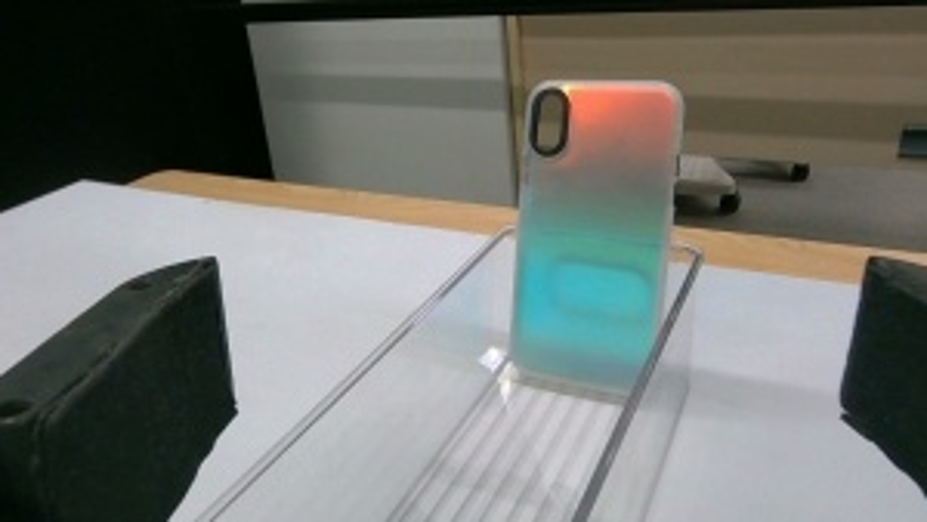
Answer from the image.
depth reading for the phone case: 0.306 m.
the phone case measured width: 0.070 m.
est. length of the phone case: 0.147 m.
